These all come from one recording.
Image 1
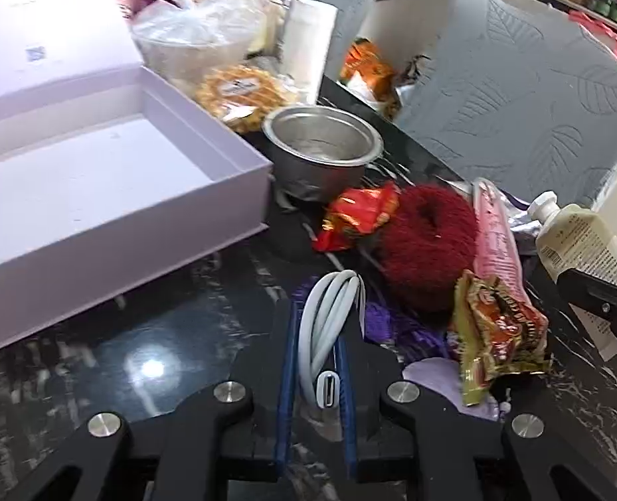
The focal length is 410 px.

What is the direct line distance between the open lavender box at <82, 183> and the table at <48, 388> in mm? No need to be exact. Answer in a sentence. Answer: In the real scene, the open lavender box at <82, 183> and the table at <48, 388> are separated by 183 mm, point to point.
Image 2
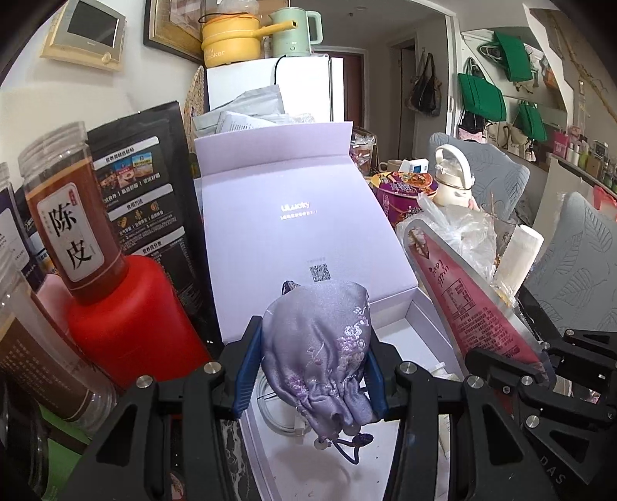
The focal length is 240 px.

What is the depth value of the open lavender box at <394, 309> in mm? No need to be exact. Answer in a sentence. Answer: From where the picture was taken, the open lavender box at <394, 309> is about 260 mm away.
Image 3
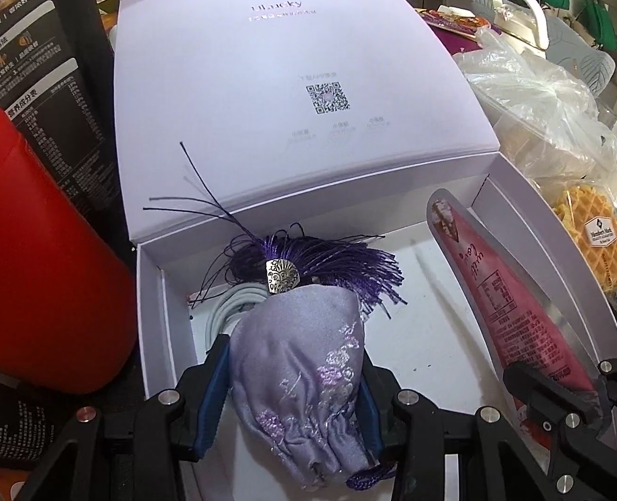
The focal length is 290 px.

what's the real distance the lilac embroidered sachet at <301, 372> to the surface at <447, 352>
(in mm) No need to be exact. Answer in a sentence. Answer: Measured in 3D, the distance from the lilac embroidered sachet at <301, 372> to the surface at <447, 352> is 98 mm.
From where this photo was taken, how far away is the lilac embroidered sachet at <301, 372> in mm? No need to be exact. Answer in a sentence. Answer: The camera sees the lilac embroidered sachet at <301, 372> at a depth of 83 mm.
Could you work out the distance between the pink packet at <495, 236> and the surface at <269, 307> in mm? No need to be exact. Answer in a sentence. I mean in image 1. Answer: The pink packet at <495, 236> and the surface at <269, 307> sit about 174 mm from each other.
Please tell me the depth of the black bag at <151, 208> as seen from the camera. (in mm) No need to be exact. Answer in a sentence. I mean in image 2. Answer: Measured from the camera, the black bag at <151, 208> is 195 mm away.
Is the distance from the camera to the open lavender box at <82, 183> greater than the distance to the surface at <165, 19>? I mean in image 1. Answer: Nope
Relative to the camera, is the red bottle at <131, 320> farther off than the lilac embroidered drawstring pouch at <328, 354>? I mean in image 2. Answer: Yep
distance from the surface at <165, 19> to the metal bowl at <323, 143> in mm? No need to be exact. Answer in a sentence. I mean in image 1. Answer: The surface at <165, 19> and the metal bowl at <323, 143> are 224 mm apart.
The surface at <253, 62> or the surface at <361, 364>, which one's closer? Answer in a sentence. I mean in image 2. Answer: Out of the surface at <361, 364> and the surface at <253, 62>, closest to the camera is the surface at <361, 364>.
